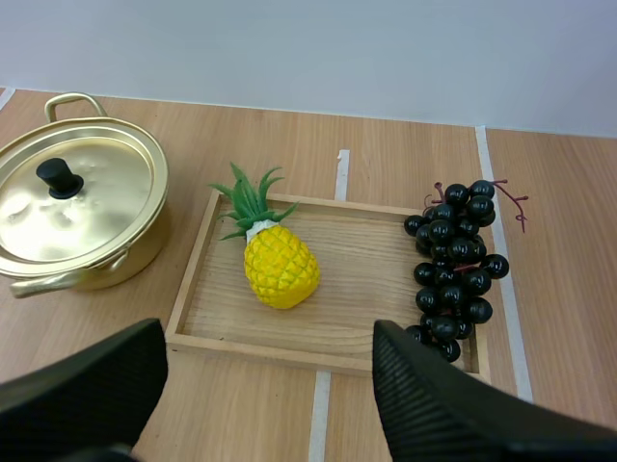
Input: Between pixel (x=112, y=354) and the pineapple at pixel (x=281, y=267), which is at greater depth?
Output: pineapple at pixel (x=281, y=267)
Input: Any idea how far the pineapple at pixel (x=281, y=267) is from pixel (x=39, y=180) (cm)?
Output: 22.7
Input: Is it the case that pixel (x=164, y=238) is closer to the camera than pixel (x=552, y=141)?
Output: Yes.
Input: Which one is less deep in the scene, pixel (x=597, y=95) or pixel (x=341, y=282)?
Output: pixel (x=341, y=282)
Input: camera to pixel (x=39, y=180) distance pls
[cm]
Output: 32.3
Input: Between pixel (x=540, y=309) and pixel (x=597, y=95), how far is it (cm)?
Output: 25.4
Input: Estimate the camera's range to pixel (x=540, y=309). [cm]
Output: 34.1
